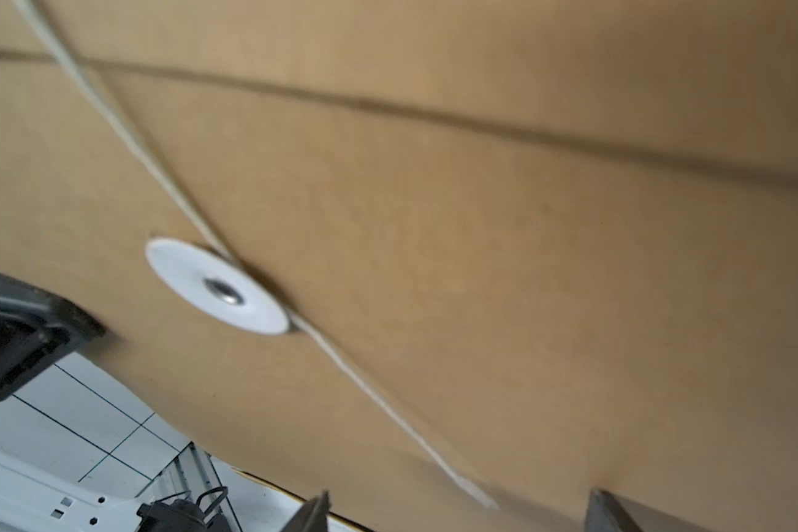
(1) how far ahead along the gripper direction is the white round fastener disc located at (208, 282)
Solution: Estimated 1.1cm.
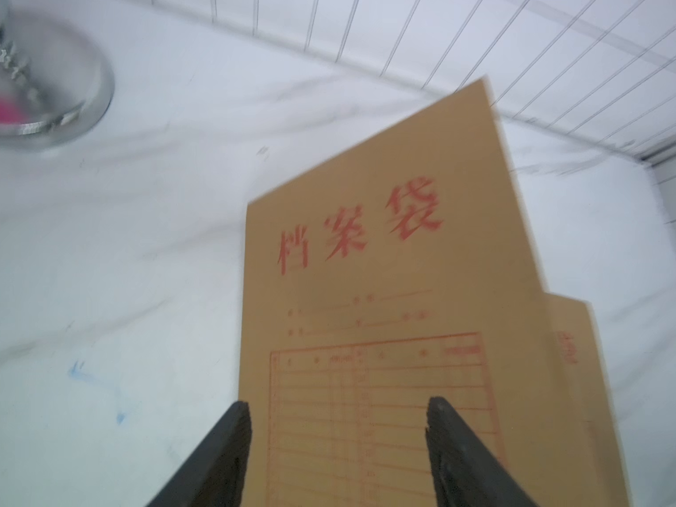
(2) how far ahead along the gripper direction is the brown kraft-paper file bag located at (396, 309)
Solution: Estimated 8.9cm.
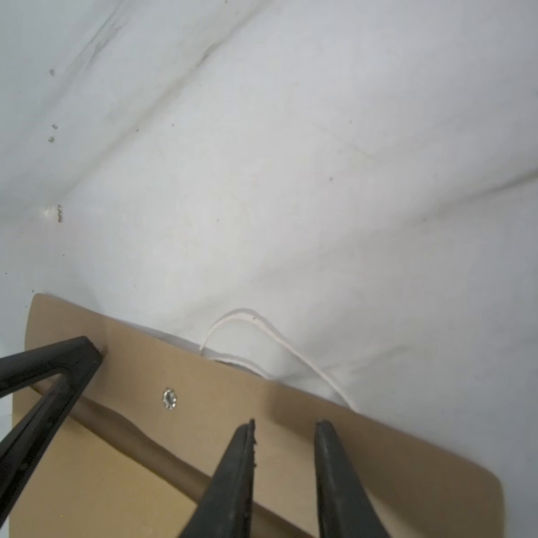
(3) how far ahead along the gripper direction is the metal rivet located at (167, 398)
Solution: Estimated 3.1cm.
